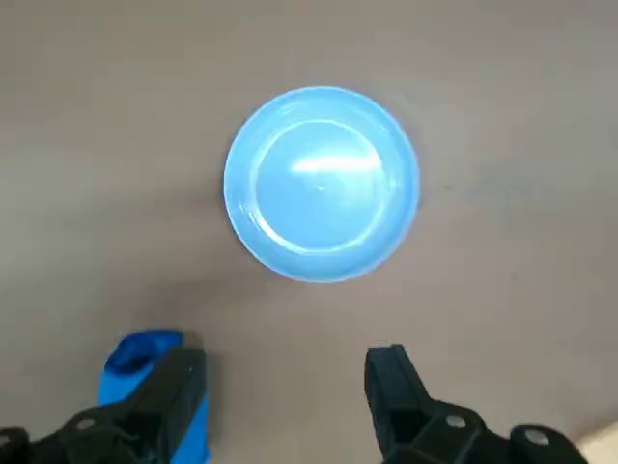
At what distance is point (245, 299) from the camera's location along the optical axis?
1.358 ft

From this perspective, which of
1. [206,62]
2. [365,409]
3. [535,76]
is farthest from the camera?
[365,409]

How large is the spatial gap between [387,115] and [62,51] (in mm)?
324

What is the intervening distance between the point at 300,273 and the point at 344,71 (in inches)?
8.41

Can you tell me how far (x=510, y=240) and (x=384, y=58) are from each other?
24.5 cm

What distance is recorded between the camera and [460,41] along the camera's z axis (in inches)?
15.14

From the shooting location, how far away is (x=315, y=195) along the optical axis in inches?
15.46

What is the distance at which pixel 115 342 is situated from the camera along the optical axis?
1.352 ft

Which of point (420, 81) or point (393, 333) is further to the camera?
point (393, 333)

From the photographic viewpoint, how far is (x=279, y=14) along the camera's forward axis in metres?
0.369

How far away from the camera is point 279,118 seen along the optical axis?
14.70 inches

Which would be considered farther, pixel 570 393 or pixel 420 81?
pixel 570 393

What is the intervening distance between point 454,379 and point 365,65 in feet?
1.226

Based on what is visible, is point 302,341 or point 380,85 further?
point 302,341

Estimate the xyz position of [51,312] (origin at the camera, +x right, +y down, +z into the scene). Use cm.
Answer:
(-28.2, 8.3, 40.1)

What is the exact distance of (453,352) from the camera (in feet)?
1.452

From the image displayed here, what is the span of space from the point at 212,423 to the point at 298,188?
294 millimetres

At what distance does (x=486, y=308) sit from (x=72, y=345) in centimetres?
47.1

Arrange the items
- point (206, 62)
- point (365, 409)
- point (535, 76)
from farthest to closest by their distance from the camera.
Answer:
point (365, 409) → point (535, 76) → point (206, 62)

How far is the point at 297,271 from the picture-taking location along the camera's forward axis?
396 millimetres

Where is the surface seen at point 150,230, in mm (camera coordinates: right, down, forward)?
(-171, -6, 394)

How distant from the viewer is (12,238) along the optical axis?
0.386 m

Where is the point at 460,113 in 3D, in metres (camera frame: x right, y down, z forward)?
(0.158, -0.131, 0.397)
